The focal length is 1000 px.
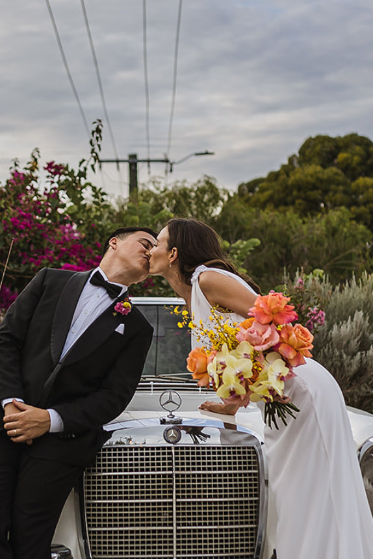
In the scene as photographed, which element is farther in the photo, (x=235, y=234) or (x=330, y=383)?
(x=235, y=234)

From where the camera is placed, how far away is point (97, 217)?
35.2ft

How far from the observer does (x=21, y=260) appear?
9715 mm

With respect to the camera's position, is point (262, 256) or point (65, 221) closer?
point (65, 221)

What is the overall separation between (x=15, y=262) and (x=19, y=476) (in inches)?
236

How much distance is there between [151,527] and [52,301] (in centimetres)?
101

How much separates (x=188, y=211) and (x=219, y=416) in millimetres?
18157

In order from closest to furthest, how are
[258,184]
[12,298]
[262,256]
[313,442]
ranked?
1. [313,442]
2. [12,298]
3. [262,256]
4. [258,184]

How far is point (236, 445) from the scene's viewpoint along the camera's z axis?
4.04 metres

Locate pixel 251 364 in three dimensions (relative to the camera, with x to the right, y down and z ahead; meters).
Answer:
(0.24, 0.32, 3.74)

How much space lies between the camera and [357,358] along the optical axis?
9.69m

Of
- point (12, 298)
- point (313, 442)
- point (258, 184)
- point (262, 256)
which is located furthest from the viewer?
point (258, 184)

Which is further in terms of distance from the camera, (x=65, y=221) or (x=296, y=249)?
(x=296, y=249)

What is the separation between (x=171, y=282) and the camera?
4456 millimetres

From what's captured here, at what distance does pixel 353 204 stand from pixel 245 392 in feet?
112

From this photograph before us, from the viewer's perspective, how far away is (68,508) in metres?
3.94

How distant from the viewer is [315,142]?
40133 millimetres

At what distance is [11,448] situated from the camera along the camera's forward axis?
3904 millimetres

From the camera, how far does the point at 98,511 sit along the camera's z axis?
3961 mm

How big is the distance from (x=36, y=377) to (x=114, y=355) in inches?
13.5

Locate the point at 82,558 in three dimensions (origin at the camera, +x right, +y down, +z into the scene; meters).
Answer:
(-0.41, 1.09, 3.91)

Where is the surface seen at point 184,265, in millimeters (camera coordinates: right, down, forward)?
(-10, -60, 4297)

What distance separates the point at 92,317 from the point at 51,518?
85 centimetres
